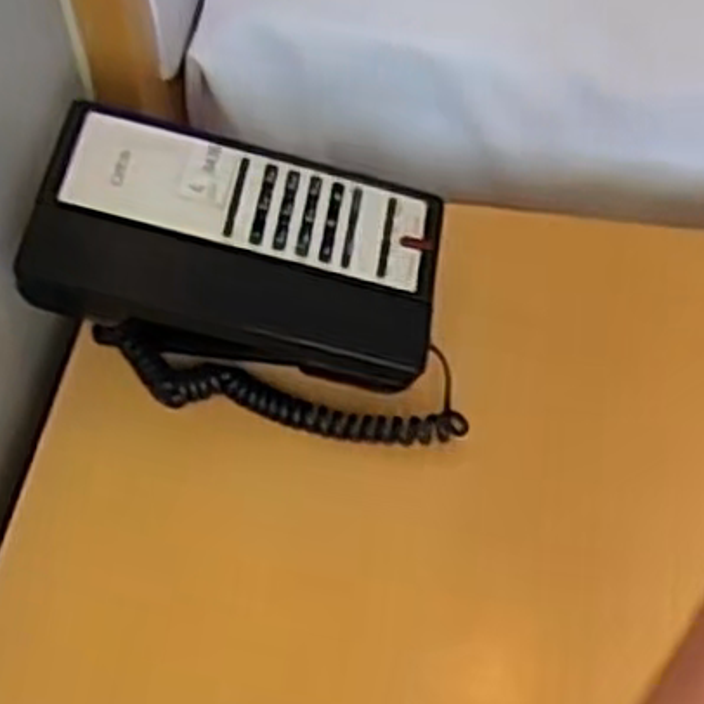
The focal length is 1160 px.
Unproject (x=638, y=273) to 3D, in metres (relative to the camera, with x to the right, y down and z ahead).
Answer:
(0.161, -0.044, 0.664)

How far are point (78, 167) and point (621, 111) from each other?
0.33 m

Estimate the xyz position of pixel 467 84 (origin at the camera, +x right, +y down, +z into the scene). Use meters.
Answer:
(0.070, -0.163, 0.720)

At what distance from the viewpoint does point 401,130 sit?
74.7cm

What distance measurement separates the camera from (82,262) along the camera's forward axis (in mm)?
548

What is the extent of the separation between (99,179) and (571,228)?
26.6 cm

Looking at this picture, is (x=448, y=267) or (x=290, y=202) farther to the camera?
(x=448, y=267)

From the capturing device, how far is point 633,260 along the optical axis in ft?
2.18

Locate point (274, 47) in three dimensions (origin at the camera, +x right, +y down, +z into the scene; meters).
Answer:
(-0.049, -0.191, 0.741)

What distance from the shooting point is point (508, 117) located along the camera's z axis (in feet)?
2.38

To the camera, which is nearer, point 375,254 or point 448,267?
point 375,254

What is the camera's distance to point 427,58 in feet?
2.38

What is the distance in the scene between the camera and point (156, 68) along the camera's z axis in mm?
744

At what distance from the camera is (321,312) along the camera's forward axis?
0.57m

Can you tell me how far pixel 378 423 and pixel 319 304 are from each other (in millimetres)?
66

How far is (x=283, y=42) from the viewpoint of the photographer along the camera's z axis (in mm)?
740

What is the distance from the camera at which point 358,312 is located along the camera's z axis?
1.888 feet

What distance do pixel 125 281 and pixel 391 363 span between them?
133 millimetres

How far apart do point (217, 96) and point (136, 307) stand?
239 millimetres

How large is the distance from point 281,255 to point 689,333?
0.792ft
